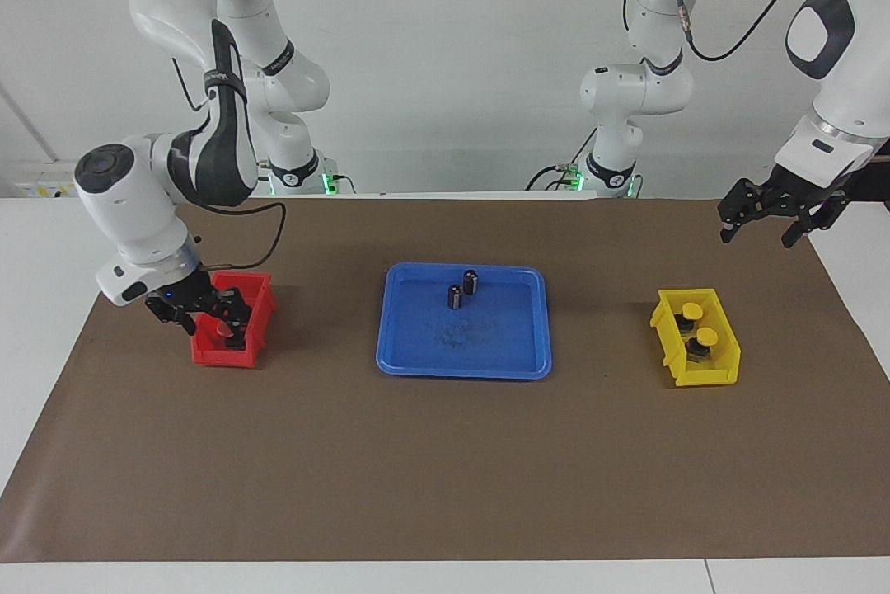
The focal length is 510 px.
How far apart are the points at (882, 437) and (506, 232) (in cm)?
81.4
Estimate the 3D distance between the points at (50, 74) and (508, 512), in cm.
188.0
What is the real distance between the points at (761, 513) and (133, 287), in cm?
101.1
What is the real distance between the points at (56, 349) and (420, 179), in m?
1.33
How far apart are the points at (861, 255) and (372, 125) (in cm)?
146.8
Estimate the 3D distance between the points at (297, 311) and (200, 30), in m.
0.53
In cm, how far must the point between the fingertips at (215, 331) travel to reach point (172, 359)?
18.7
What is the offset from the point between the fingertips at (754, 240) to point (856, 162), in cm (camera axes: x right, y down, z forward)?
0.5, -6.7, -18.2
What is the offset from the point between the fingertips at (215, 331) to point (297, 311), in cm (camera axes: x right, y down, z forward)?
8.2, -2.8, 18.6
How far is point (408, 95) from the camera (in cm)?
169.6
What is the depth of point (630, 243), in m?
1.17
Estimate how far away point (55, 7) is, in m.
1.42
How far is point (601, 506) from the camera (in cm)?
83.3
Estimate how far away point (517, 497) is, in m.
0.84
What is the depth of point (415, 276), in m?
1.10
